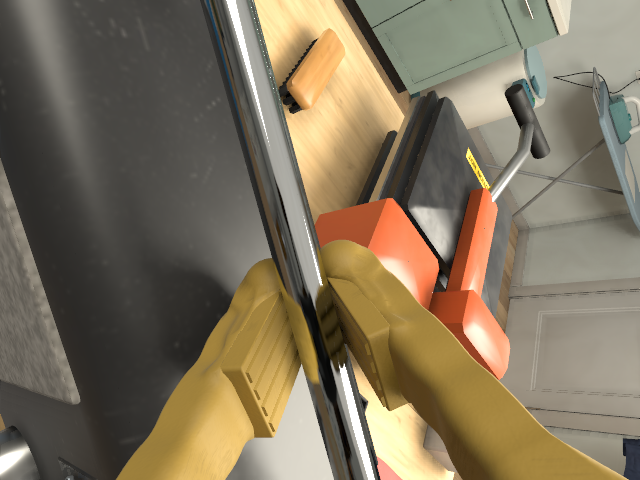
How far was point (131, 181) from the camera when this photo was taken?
0.387 feet

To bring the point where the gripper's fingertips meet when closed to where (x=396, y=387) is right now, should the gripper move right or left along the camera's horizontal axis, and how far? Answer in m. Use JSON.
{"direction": "right", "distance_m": 0.018}

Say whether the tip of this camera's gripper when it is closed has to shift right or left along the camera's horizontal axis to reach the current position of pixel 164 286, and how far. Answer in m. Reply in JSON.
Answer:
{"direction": "left", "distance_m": 0.039}

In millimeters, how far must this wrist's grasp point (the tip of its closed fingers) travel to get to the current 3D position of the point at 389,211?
398

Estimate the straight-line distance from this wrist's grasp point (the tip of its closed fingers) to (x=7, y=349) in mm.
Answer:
101

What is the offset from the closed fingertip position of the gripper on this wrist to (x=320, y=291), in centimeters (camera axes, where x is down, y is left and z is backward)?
(-0.2, -0.1, 2.3)

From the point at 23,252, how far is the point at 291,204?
68mm

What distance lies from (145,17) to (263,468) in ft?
0.430

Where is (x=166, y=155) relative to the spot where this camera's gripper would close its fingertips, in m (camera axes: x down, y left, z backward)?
(-0.038, 0.040, 0.009)

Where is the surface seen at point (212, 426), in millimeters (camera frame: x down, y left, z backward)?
(37, 21, -92)

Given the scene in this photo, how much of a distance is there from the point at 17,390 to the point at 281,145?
13.4 centimetres

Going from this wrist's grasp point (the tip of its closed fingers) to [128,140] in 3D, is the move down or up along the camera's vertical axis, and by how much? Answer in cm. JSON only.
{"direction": "up", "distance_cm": 4.0}

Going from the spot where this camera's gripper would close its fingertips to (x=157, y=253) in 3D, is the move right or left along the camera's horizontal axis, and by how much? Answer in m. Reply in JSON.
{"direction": "left", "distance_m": 0.041}

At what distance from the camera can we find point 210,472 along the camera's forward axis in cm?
9.0

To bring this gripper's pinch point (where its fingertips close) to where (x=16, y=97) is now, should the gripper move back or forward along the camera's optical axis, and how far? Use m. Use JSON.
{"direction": "back", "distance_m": 0.027}

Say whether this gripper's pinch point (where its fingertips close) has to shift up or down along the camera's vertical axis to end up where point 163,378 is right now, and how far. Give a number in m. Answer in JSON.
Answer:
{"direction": "down", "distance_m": 0.021}

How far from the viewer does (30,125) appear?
10.9cm

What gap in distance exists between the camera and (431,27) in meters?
2.196

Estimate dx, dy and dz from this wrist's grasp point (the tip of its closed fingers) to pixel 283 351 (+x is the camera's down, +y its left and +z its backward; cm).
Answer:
(1.3, 0.8, 2.0)

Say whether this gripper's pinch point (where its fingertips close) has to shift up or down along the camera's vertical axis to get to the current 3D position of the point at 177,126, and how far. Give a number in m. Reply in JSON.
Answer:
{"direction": "up", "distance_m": 0.046}
